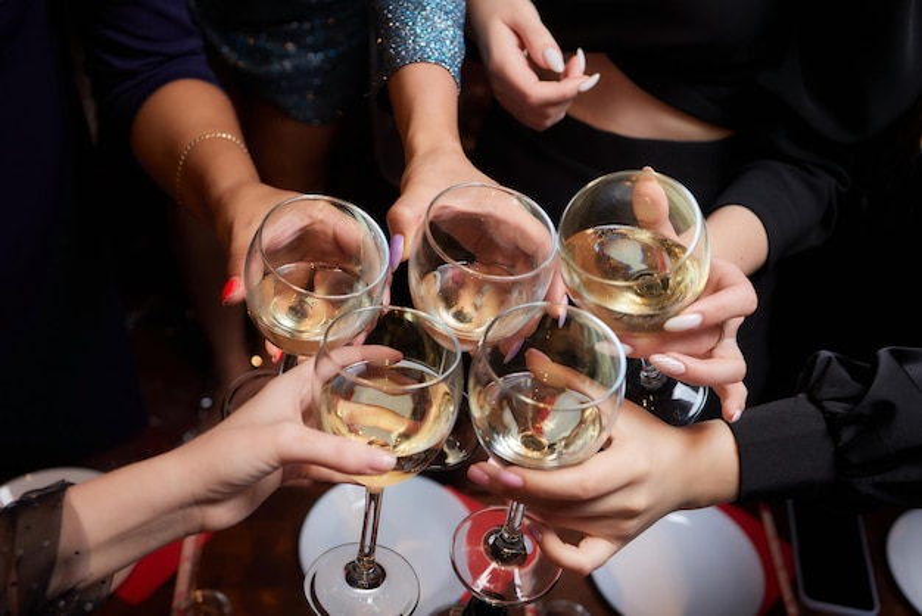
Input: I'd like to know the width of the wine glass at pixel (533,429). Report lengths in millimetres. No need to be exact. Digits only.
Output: 75
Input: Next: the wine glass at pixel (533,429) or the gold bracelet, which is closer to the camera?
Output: wine glass
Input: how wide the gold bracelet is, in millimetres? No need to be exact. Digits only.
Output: 52
